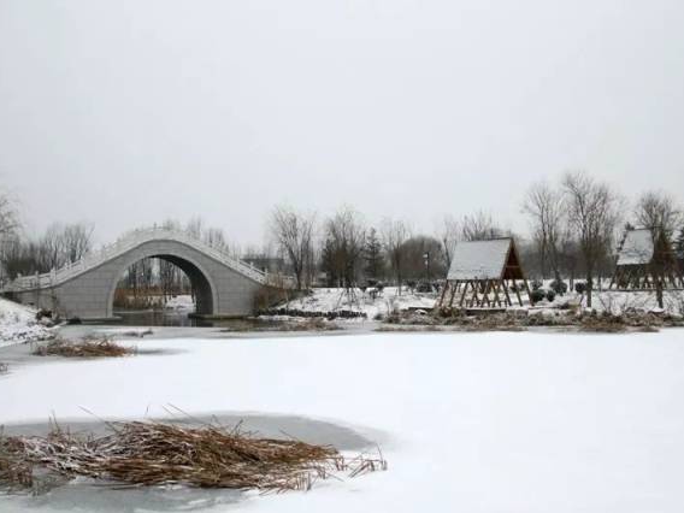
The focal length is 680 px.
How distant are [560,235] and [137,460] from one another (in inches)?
2295

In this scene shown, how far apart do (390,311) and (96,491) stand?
2953cm

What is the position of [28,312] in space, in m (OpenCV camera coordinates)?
(-15.56, 2.78, 33.84)

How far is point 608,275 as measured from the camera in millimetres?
73379

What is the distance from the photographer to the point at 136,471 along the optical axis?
19.8 feet

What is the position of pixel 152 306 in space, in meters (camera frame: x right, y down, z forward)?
(-16.41, 4.33, 58.83)

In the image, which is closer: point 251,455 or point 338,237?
point 251,455

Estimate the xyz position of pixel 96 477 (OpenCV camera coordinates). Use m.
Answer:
(-2.20, 1.98, 6.11)

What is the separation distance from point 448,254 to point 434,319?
3297cm

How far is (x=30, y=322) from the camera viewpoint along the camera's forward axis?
2931 centimetres

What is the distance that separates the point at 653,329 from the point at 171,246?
29152 mm

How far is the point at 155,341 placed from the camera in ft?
68.7

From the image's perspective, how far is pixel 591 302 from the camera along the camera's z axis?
36335mm

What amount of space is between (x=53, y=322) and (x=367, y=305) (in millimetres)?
16858

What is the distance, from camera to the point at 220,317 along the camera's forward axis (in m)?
42.5

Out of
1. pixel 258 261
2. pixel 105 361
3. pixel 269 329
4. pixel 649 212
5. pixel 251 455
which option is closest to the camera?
pixel 251 455

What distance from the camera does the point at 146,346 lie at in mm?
19127

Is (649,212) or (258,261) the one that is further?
(258,261)

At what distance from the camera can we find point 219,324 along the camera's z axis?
35915 mm

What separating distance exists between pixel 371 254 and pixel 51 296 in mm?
29363

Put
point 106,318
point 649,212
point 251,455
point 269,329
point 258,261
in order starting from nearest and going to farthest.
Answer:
point 251,455
point 269,329
point 106,318
point 649,212
point 258,261

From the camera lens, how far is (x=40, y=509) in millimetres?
5254

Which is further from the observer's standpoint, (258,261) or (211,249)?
(258,261)
